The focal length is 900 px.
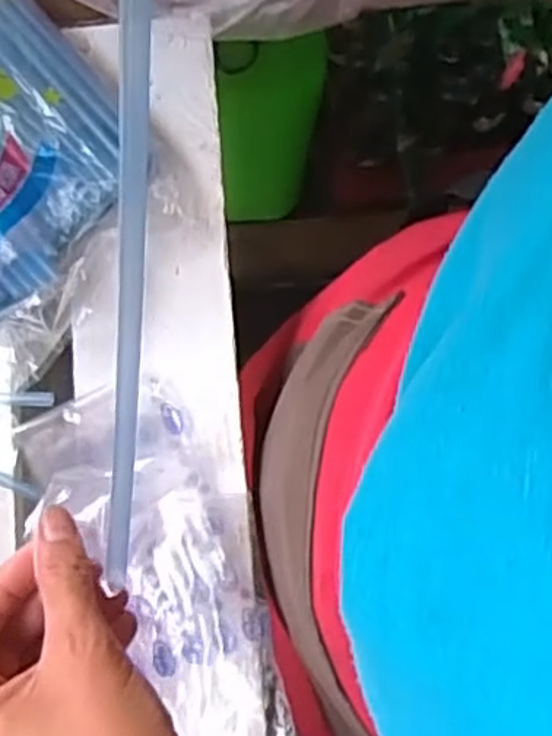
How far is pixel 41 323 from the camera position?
0.459m

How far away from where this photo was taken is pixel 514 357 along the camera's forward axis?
0.684ft

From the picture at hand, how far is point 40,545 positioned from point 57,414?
0.159 meters

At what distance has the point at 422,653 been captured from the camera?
22.3cm

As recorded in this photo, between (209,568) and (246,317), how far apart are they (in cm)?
69.4

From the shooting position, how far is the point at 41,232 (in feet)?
1.562

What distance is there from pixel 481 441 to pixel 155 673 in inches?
12.34

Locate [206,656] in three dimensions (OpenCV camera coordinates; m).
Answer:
(-0.038, 0.151, 0.472)

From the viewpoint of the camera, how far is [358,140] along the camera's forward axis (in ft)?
3.427

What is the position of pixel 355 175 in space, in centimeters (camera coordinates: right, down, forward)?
(9.3, -23.4, 110.1)

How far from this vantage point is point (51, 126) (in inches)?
18.89

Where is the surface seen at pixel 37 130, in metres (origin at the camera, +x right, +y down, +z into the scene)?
(-0.132, -0.131, 0.479)

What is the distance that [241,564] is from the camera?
1.574 ft

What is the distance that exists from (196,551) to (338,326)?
0.157 metres

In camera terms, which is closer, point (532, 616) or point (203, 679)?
point (532, 616)

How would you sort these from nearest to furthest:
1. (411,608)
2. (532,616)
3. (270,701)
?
1. (532,616)
2. (411,608)
3. (270,701)

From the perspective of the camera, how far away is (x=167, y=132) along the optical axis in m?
0.522

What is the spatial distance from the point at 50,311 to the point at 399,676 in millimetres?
293

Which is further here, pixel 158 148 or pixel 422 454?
pixel 158 148

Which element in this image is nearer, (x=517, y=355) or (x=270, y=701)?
(x=517, y=355)

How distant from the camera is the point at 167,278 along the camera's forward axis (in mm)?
513

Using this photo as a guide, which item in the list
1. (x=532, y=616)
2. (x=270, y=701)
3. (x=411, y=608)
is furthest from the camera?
(x=270, y=701)

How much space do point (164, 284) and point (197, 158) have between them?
0.255 feet
